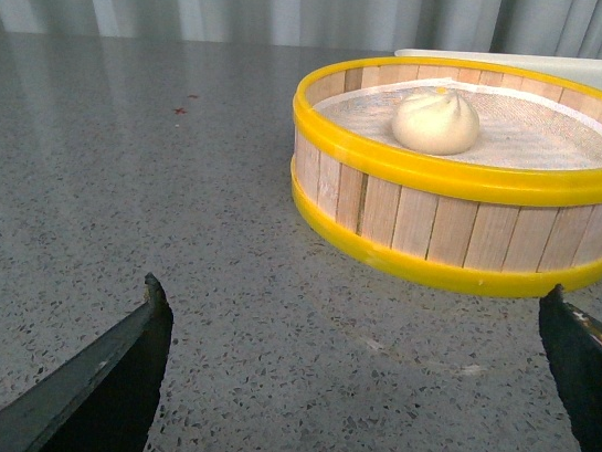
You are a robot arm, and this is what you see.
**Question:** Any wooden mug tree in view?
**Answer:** No

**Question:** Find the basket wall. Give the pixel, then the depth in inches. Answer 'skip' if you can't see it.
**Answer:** [467, 233], 7.8 inches

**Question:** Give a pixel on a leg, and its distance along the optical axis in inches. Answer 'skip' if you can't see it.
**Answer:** skip

